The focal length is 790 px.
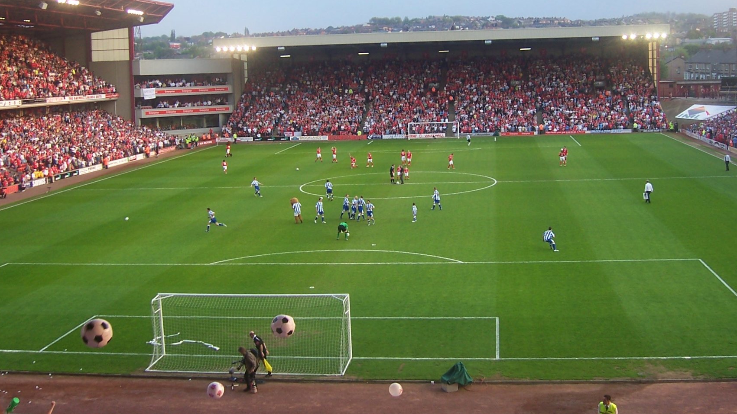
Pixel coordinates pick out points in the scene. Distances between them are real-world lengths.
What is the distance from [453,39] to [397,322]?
56.0 m

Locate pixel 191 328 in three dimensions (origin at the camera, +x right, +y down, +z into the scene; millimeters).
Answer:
(-5445, 3764, 24340)

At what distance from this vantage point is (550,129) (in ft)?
243

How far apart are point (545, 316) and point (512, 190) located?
21398 mm

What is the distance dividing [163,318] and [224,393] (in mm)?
5714

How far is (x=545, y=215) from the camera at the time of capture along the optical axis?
37821 mm

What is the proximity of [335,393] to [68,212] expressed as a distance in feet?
92.8

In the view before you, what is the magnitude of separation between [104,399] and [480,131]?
2324 inches

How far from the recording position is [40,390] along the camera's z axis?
20671 millimetres

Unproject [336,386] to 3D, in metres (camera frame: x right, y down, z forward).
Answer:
(-0.82, 4.61, 20.18)

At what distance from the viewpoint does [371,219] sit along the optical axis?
37.7 metres

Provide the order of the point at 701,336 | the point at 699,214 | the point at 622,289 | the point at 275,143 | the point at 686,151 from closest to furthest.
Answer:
1. the point at 701,336
2. the point at 622,289
3. the point at 699,214
4. the point at 686,151
5. the point at 275,143

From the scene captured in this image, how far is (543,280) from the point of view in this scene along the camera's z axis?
27473 mm

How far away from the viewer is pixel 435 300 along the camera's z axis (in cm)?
2604

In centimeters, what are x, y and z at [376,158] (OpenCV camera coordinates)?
(61, -380, 6142)

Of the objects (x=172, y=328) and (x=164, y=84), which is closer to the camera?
(x=172, y=328)

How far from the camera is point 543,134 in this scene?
7318 centimetres

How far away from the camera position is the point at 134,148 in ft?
217

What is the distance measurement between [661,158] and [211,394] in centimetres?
4372

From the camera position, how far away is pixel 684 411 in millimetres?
17571

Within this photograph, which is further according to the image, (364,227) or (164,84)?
(164,84)

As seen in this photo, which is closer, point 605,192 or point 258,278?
point 258,278

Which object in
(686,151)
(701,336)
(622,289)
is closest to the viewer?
(701,336)
